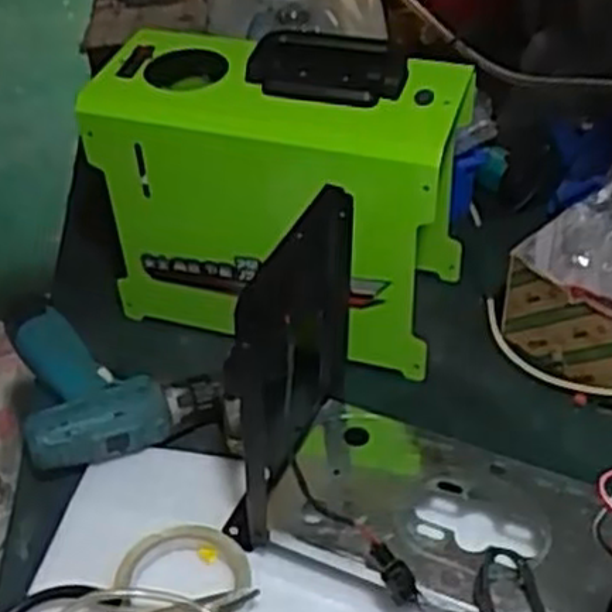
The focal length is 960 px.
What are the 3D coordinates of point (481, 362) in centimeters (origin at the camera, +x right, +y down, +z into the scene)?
(16.2, 5.2, 88.5)

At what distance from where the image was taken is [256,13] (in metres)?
1.20

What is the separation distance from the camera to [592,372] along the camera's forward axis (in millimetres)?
826

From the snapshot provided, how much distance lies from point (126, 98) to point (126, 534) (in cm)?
34.8

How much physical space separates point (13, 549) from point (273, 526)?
214 millimetres

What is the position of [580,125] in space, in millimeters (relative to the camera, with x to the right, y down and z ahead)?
(304, -200, 1067)

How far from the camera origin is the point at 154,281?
0.89 metres

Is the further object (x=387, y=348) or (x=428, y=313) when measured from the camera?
(x=428, y=313)

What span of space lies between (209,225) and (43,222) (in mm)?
1359

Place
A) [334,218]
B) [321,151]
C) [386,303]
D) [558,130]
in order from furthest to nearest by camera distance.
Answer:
[558,130], [386,303], [321,151], [334,218]

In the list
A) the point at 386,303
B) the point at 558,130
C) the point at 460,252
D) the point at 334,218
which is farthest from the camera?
the point at 558,130

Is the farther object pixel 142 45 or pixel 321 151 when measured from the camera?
pixel 142 45

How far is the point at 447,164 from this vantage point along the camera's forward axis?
842 mm

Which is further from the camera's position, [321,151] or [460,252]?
[460,252]

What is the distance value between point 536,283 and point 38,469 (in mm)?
452

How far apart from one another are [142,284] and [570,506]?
43.5 cm

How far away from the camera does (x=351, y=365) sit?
2.864 ft

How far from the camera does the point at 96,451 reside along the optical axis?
77.7 centimetres

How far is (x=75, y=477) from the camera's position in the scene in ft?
2.60

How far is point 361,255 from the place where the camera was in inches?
30.86

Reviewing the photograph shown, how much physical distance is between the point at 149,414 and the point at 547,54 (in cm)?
69.5

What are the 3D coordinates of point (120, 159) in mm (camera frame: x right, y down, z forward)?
(-156, -124, 809)

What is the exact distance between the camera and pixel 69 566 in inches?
28.02
